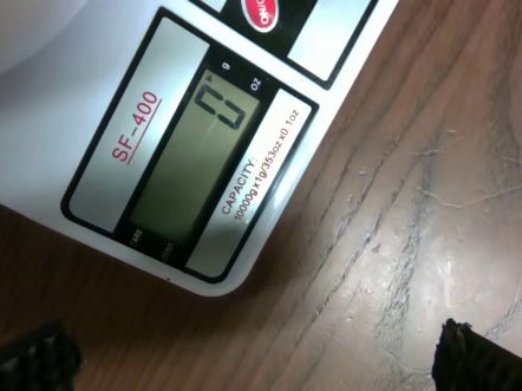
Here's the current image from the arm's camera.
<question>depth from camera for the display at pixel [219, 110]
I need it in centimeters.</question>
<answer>about 12 cm</answer>
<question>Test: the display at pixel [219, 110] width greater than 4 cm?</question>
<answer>no</answer>
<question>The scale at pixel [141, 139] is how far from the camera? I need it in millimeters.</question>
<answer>about 116 mm</answer>
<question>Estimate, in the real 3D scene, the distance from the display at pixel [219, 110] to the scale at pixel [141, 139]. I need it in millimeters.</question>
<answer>about 25 mm</answer>
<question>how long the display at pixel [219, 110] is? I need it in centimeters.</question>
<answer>about 5 cm</answer>
